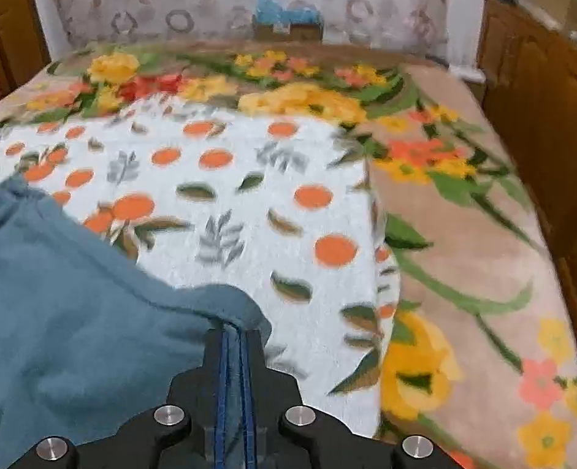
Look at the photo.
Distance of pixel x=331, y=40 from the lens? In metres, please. 1.758 m
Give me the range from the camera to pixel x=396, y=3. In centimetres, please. 159.7 cm
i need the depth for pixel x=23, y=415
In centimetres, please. 11.4 cm
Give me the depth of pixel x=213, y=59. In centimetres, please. 109.9 cm
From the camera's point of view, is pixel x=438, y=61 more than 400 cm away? no
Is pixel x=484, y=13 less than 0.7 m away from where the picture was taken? no
